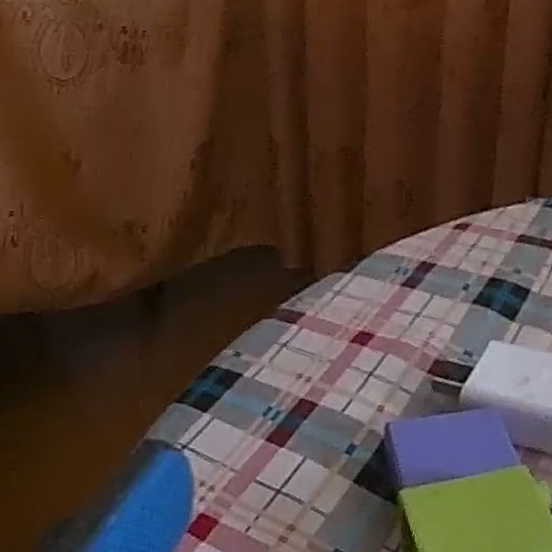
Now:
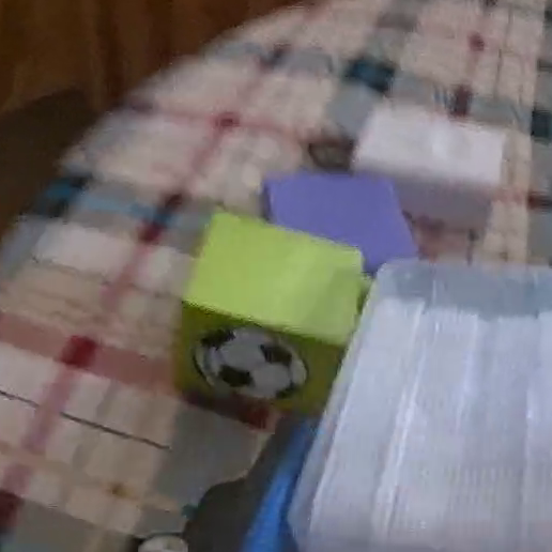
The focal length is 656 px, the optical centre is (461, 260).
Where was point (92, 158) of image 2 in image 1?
[241, 360]
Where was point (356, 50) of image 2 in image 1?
[493, 272]
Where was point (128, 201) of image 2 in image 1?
[265, 403]
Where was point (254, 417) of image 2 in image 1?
out of view
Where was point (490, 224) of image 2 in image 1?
out of view
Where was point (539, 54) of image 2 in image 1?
out of view
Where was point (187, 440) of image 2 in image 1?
out of view
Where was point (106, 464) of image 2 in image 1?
out of view
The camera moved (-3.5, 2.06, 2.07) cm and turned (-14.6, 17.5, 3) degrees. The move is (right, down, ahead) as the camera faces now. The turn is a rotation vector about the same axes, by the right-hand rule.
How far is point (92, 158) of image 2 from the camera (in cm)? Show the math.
Same point in image 1: (241, 360)
Lens distortion: too large to triangulate
Depth by eye ≈ 19.6 cm
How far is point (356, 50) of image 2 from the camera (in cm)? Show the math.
Same point in image 1: (493, 272)
Lens distortion: too large to triangulate
Depth by eye ≈ 27.8 cm
